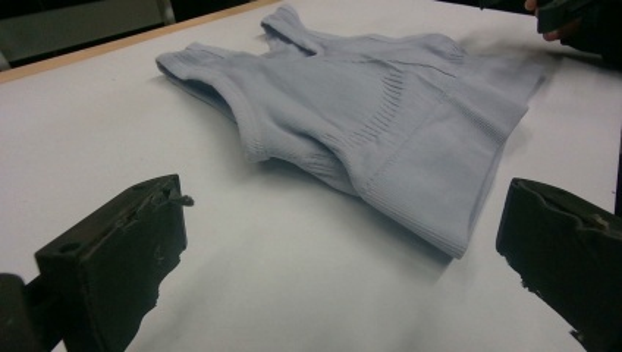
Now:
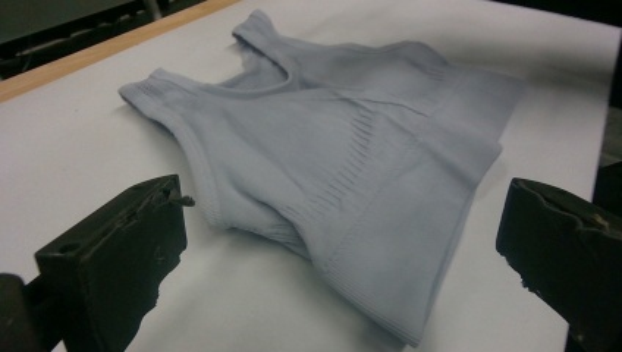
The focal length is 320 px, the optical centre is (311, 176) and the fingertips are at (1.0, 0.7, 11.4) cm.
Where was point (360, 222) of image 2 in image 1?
[397, 153]
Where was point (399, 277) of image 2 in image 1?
[439, 201]
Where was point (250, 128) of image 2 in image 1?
[287, 78]
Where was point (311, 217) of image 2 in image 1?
[351, 146]
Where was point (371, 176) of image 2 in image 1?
[405, 121]
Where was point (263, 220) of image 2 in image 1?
[302, 149]
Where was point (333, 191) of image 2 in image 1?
[369, 130]
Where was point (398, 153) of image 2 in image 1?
[428, 105]
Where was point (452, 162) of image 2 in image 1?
[481, 116]
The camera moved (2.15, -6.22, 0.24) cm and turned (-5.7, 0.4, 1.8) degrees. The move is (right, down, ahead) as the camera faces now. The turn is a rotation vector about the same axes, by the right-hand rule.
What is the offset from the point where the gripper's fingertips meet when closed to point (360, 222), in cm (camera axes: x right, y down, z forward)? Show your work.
Same point in image 1: (397, 153)
Lens distortion: small
Without the rotation = (397, 153) rotated by (5.7, -0.4, -1.8) degrees = (394, 118)
Parallax in y = 118 - 222 = -104 px
Pixels from centre = 118 - 176 = -58 px
Depth = (focal length * move down - pixels from centre * move ahead) / parallax = (320 * (-6.22) - (-58) * 0.24) / (-104) = (-1990.4 - (-13.92)) / (-104) = -1976.48 / (-104) = 19.0 cm
Right of the camera = (x - centre x) * depth / focal length = (360 - 311) * 19.0 / 320 = 2.9 cm
Down from the camera = (y - centre y) * depth / focal length = (222 - 176) * 19.0 / 320 = 2.7 cm
From the fingertips = (right, down, depth) - fingertips = (2.9, 2.7, 19.0) - (1.0, 0.7, 11.4) = (1.9, 2.0, 7.6) cm
Would closing now pinch that exact spot? no
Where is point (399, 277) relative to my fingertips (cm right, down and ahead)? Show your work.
Same point in image 1: (439, 201)
Lens distortion: small
Without the rotation = (439, 201) rotated by (5.7, -0.4, -1.8) degrees = (436, 165)
Parallax in y = 165 - 277 = -112 px
Pixels from centre = 165 - 176 = -11 px
Depth = (focal length * move down - pixels from centre * move ahead) / parallax = (320 * (-6.22) - (-11) * 0.24) / (-112) = (-1990.4 - (-2.64)) / (-112) = -1987.76 / (-112) = 17.7 cm
Right of the camera = (x - centre x) * depth / focal length = (399 - 311) * 17.7 / 320 = 4.9 cm
Down from the camera = (y - centre y) * depth / focal length = (277 - 176) * 17.7 / 320 = 5.6 cm
From the fingertips = (right, down, depth) - fingertips = (4.9, 5.6, 17.7) - (1.0, 0.7, 11.4) = (3.9, 4.9, 6.3) cm
Would closing now pinch that exact spot? no
